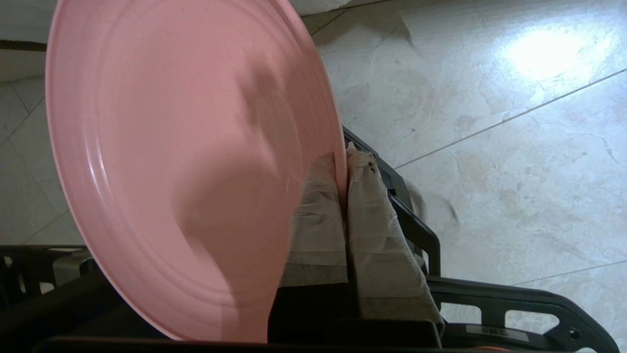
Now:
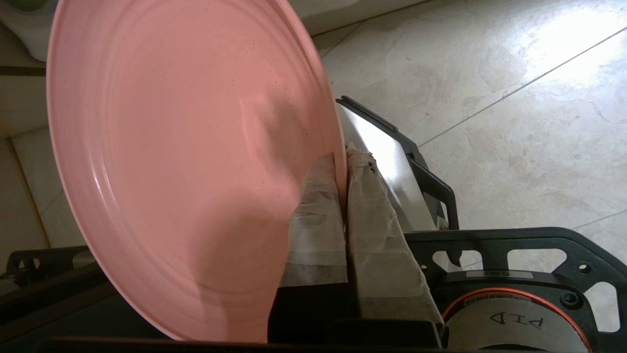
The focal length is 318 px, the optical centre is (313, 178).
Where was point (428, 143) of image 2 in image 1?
[411, 163]
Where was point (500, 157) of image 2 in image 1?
[491, 189]
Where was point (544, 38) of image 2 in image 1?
[561, 56]
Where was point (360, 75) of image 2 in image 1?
[338, 74]
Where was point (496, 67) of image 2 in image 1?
[500, 85]
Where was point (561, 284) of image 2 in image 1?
moved
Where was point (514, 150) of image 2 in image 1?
[507, 183]
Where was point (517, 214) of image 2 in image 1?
[501, 253]
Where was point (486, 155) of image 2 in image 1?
[475, 184]
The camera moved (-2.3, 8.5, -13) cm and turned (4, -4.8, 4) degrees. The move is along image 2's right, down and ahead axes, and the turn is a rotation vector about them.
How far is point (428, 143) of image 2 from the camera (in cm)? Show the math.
Same point in image 1: (411, 163)
Lens distortion: small
Corrected for the turn = (411, 163) rotated by (-4, 4.8, -4) degrees = (440, 177)
Disparity in y = 177 − 143 = 34 px
Pixels from centre = 177 − 178 = -1 px
Depth = (focal length × move down − pixels from centre × move ahead) ÷ disparity = (318 × 8.5 − (-1) × (-13)) ÷ 34 = (2703 − 13) ÷ 34 = 2690 ÷ 34 = 79.1 cm
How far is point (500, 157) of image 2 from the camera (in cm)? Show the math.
Same point in image 1: (491, 189)
Lens distortion: small
Corrected for the turn = (491, 189) rotated by (-4, 4.8, -4) degrees = (530, 198)
Disparity in y = 198 − 157 = 41 px
Pixels from centre = 198 − 178 = 20 px
Depth = (focal length × move down − pixels from centre × move ahead) ÷ disparity = (318 × 8.5 − 20 × (-13)) ÷ 41 = (2703 − (-260)) ÷ 41 = 2963 ÷ 41 = 72.3 cm
